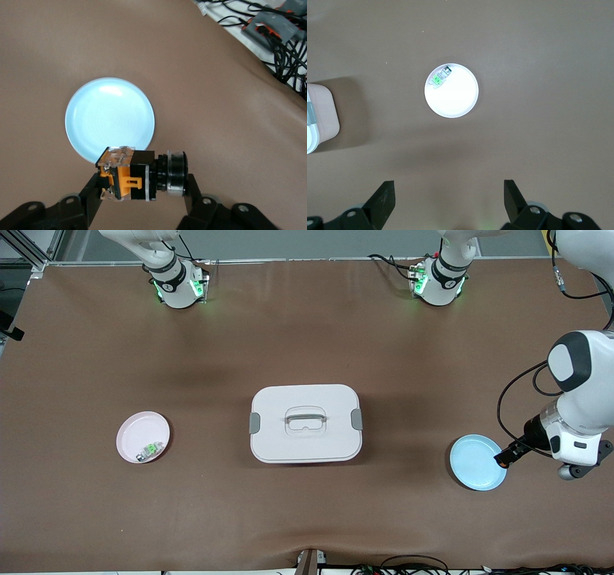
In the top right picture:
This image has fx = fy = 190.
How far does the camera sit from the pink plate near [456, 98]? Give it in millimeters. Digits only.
647

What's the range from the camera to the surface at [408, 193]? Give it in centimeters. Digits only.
70.9

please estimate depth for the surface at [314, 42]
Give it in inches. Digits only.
25.7

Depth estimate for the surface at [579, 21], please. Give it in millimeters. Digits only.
605

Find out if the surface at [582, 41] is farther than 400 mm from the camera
Yes

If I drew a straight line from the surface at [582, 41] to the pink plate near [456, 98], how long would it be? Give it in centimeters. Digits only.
46.4

